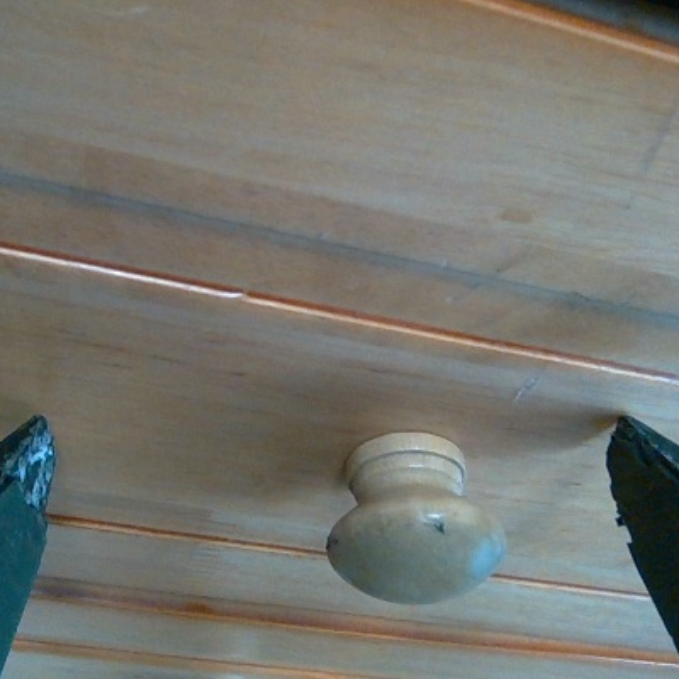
1. Judging by the image, how wide do you think the round knob at (x=413, y=523) is (metres)? Tell me briefly.
Something like 0.02 m.
2. From where this photo was taken, how far away is the round knob at (x=413, y=523) (metres)? Tell me briefly.
The depth is 0.09 m.
